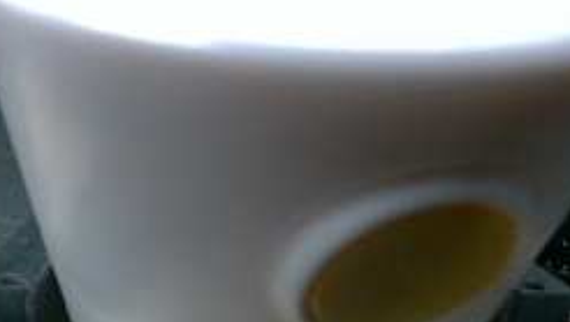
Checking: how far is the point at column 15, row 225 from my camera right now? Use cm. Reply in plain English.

The camera is 20.1 cm from the point at column 15, row 225.

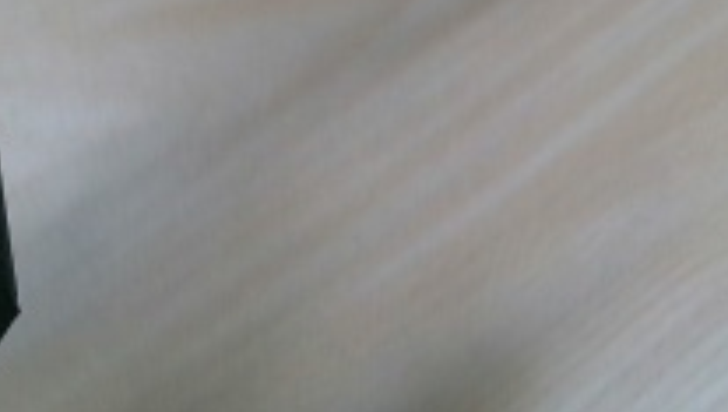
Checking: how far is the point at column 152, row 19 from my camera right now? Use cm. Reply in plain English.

The camera is 19.0 cm from the point at column 152, row 19.

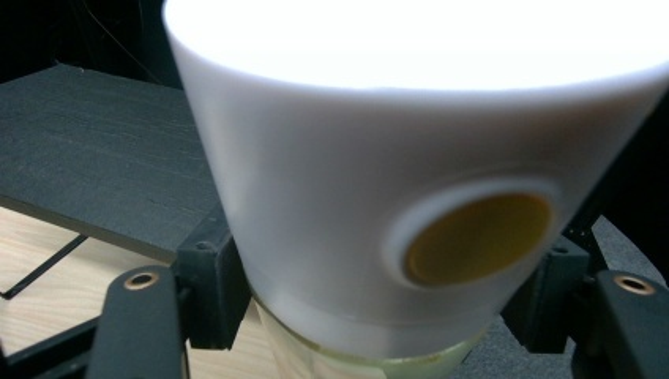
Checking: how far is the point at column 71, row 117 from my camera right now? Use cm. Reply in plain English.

The camera is 30.3 cm from the point at column 71, row 117.

